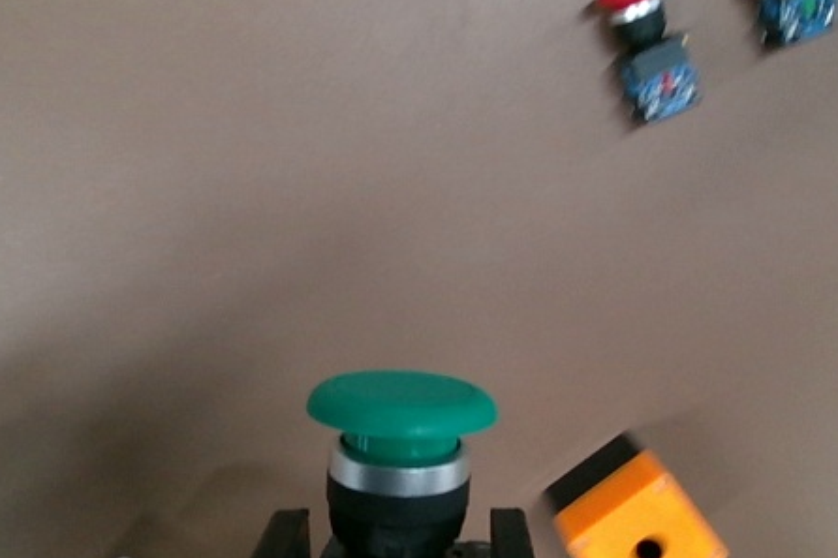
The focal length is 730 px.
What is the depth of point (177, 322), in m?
0.431
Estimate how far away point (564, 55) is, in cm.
42.2
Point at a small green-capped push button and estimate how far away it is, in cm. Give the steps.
Location: (406, 419)
Edge pixels: (314, 418), (495, 418)
Size in pixels = 495 - 314 = 181 px
Actual size ≈ 3.7 cm
Depth = focal length × actual size / size in pixels = 730 × 3.7 / 181 = 14.9 cm
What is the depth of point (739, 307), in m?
0.476
